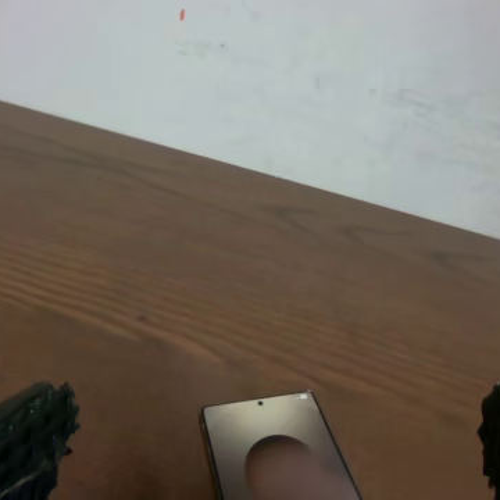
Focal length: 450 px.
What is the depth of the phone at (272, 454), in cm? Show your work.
Actual size ≈ 7.7 cm
Edge pixels: (209, 463), (336, 445)
Apparent size = √((336 - 209)² + (463 - 445)²) = 128 px
Depth = focal length · actual size / apparent size = 450 · 7.7 / 128 = 27.1 cm
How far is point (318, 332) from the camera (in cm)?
37.4
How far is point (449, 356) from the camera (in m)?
0.39
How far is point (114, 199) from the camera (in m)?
0.47
